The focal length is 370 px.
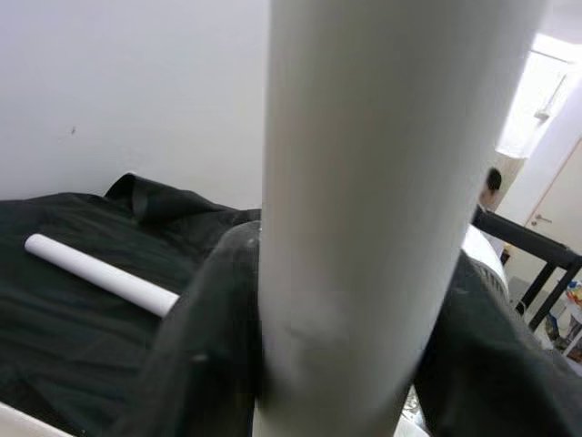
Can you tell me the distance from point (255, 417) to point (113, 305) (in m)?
0.444

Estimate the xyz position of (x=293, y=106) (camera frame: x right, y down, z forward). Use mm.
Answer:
(-1, -17, 55)

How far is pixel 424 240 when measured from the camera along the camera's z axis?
0.058 metres

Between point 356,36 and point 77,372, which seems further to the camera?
point 77,372

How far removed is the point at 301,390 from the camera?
0.061 meters

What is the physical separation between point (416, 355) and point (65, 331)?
1.423 feet

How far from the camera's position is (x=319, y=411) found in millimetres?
62

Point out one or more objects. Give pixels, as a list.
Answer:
- white tube (382, 208)

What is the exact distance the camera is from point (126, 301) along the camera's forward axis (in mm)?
468

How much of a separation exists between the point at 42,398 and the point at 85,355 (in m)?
0.058

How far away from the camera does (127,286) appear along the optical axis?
0.462 m

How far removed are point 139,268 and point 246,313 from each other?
21.26 inches

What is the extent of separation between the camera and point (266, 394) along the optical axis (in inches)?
2.60

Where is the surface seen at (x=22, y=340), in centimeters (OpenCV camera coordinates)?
(-27.1, 12.1, 36.0)

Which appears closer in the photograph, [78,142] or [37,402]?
[37,402]

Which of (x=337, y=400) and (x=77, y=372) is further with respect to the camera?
(x=77, y=372)

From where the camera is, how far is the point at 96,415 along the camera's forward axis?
1.049 feet

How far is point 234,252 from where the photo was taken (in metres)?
0.068
